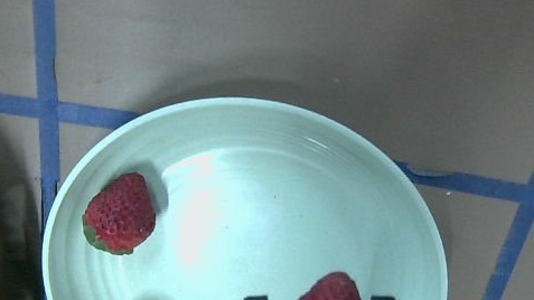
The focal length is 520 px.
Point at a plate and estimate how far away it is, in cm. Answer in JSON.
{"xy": [251, 200], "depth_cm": 25.5}
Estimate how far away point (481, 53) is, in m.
0.227
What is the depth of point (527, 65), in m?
0.228
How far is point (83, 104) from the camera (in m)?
0.246
